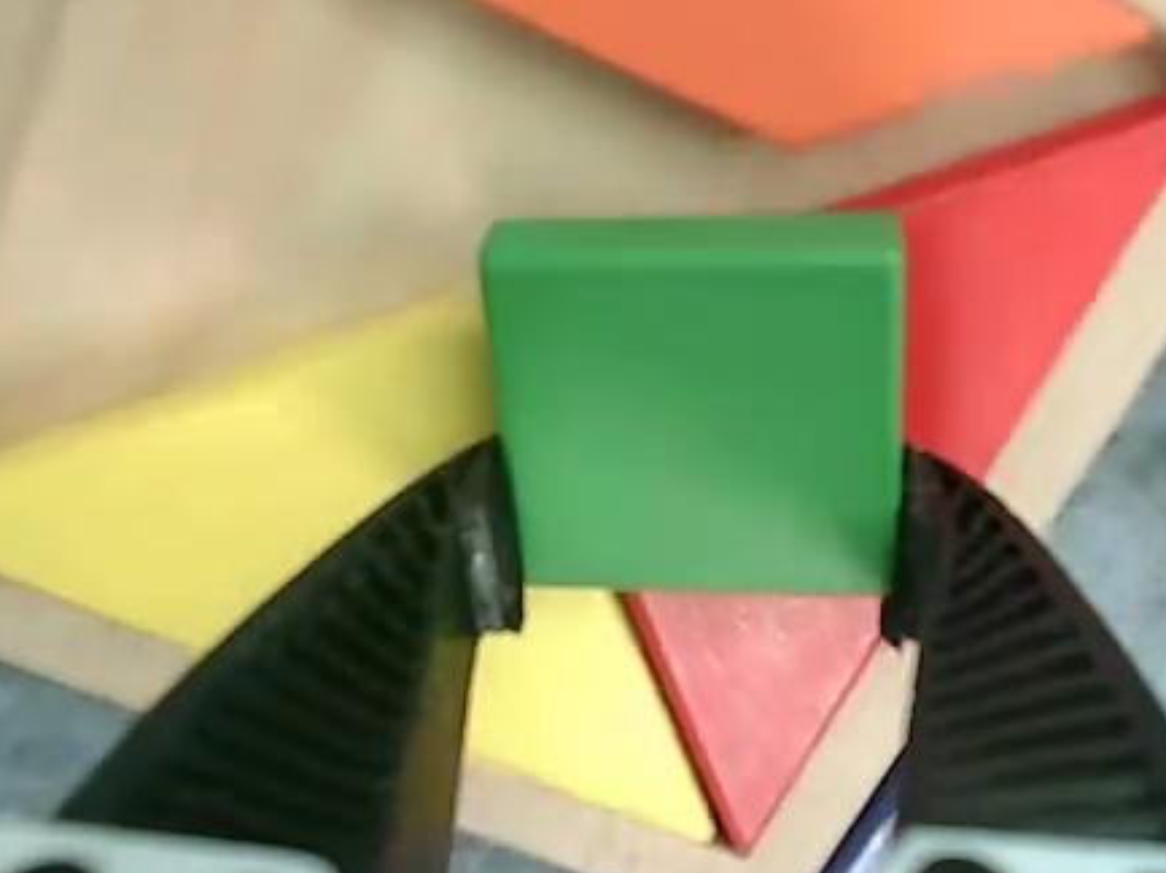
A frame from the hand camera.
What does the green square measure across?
Somewhere near 35 millimeters.
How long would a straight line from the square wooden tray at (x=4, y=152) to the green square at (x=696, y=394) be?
72 millimeters
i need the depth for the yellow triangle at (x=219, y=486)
Estimated at 123 millimeters.
